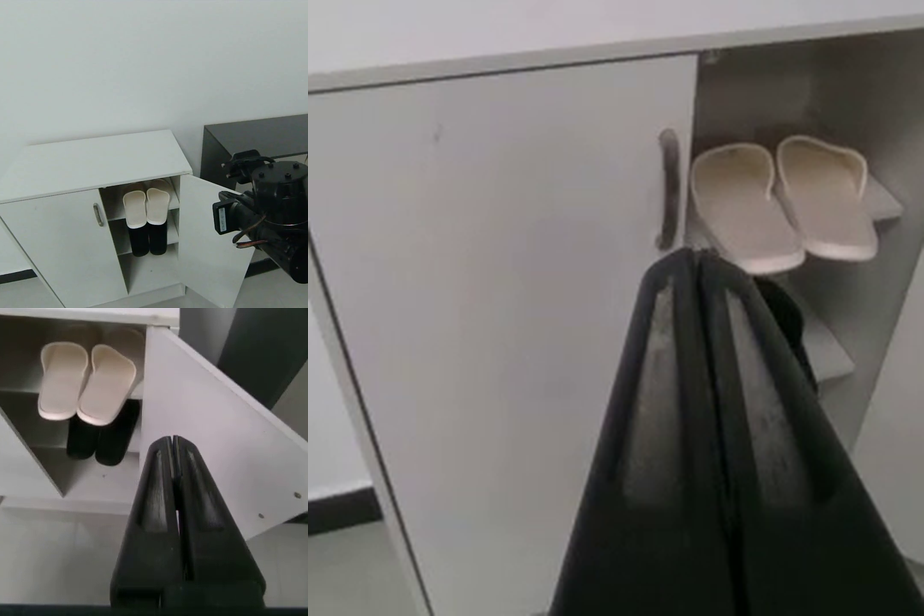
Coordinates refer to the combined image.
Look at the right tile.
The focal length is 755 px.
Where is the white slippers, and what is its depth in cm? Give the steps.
Location: (798, 201)
Edges: (700, 217), (862, 193)
Size in the image = √((862 - 700)² + (217 - 193)²) = 164 px
Physical size ≈ 13.4 cm
Depth = focal length × physical size / size in the image = 755 × 13.4 / 164 = 61.7 cm
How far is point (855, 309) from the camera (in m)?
0.71
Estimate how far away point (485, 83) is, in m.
0.37
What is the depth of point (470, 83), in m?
0.36
